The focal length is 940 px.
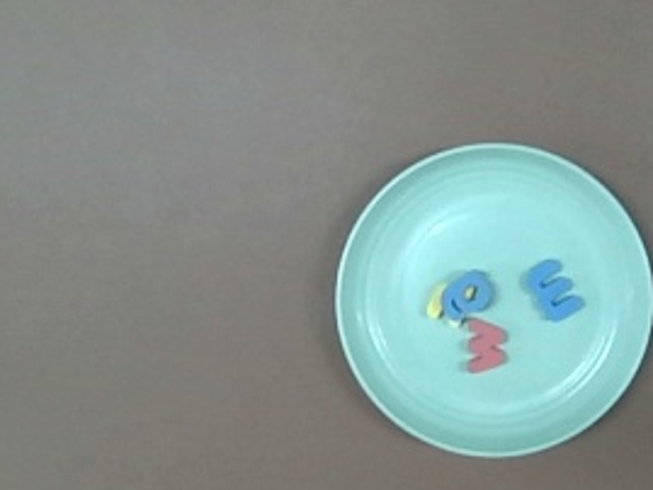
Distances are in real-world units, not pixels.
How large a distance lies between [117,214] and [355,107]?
17.5cm

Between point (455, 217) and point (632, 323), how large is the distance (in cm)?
13.2

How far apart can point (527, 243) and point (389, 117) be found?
122 mm

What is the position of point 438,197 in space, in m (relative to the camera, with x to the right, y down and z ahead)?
(0.073, -0.030, 0.605)

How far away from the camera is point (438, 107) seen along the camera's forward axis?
2.000ft

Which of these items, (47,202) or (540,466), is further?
(47,202)

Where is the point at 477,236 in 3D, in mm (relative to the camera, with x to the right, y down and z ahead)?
(98, -5, 606)

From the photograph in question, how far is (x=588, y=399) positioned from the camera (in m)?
0.584

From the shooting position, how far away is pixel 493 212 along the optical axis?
603 mm

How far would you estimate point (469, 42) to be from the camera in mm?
604

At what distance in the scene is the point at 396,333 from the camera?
0.615 m

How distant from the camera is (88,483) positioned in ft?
2.169

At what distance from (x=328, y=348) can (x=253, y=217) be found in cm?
10.0

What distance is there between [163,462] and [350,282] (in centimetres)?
18.4

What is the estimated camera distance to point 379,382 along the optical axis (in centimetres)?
60.6

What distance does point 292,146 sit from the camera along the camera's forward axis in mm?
626

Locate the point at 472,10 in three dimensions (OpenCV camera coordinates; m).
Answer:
(0.094, -0.150, 0.603)

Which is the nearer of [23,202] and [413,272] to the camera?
[413,272]

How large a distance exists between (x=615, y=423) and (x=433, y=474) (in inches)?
4.95

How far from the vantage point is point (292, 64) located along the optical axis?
2.042 feet

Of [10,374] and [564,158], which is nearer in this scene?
[564,158]
